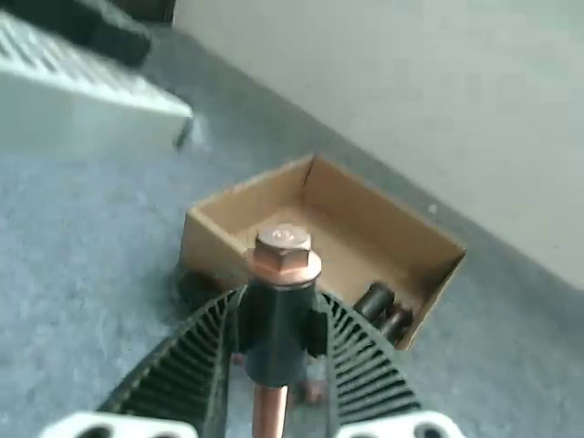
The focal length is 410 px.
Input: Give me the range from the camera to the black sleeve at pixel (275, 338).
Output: 10.7 centimetres.
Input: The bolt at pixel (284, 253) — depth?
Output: 9.8 centimetres.
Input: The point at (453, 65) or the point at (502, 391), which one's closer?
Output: The point at (502, 391).
